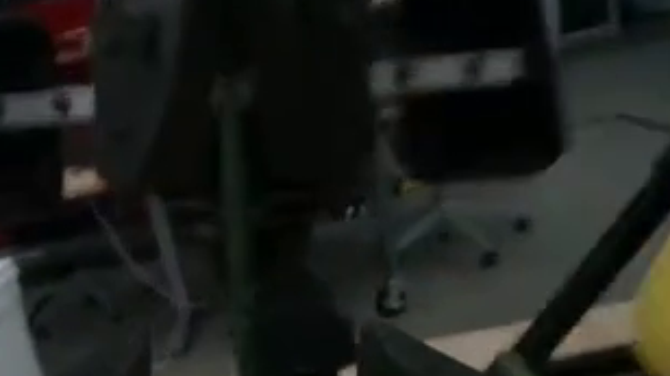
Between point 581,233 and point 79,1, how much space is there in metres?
2.599

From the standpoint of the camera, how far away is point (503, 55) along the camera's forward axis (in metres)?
0.227

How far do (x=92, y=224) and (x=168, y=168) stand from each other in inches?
130.80

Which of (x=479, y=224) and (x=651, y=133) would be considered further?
(x=651, y=133)

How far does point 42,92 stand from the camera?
0.215m

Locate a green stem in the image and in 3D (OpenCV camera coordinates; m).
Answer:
[231, 166], at (-0.029, -0.006, 0.192)

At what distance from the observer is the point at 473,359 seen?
0.731 metres

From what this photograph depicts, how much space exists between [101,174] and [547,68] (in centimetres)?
13.5

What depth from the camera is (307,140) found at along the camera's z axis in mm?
196

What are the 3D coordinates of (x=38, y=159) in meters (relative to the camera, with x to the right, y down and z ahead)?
(-0.095, -0.009, 0.214)

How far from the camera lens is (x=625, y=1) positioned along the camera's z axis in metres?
5.785

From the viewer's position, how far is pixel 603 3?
18.780 feet

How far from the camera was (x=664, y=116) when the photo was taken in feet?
14.971

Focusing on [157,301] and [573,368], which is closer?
[573,368]

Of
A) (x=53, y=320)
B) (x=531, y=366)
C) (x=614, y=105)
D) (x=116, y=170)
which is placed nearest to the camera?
(x=116, y=170)

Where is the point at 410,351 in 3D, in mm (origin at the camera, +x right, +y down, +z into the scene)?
(10, 22, 96)

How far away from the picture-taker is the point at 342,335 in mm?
593

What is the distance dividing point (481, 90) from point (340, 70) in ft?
0.167
